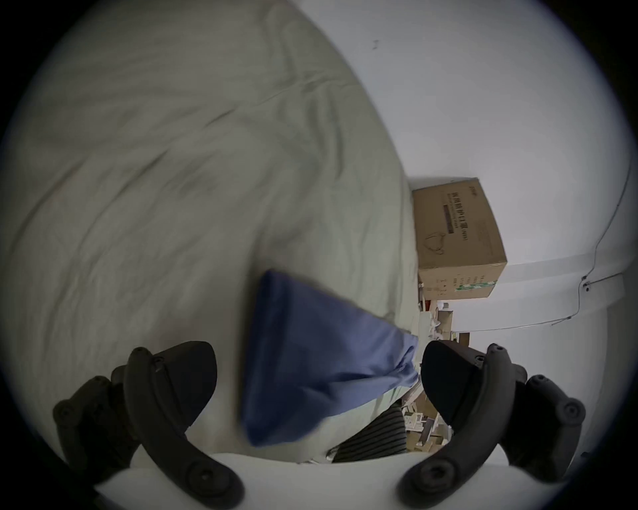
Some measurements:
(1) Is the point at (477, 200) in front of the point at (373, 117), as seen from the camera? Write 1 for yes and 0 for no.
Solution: 0
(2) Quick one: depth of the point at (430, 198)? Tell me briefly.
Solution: The point at (430, 198) sits 104.4 cm from the camera.
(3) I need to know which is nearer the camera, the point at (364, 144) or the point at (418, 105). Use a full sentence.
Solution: Comparing the point at (364, 144) with the point at (418, 105), the nearer to the camera is the point at (364, 144).
